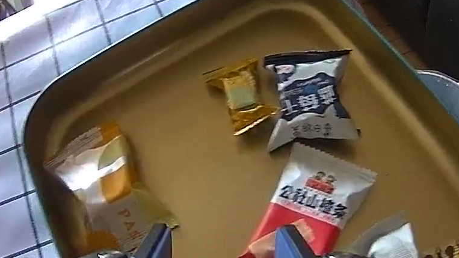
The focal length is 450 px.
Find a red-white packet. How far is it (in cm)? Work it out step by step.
Pixel: (319, 193)
Edge pixels: (269, 204), (337, 238)
Span in pixels = sqrt((337 - 269)**2 + (238 - 204)**2) = 76 px
Real span ~ 4.0 cm
Depth = focal length * real span / span in pixels = 450 * 4.0 / 76 = 23.7 cm
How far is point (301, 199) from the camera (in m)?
0.231
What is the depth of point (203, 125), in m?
0.270
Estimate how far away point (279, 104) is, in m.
0.266
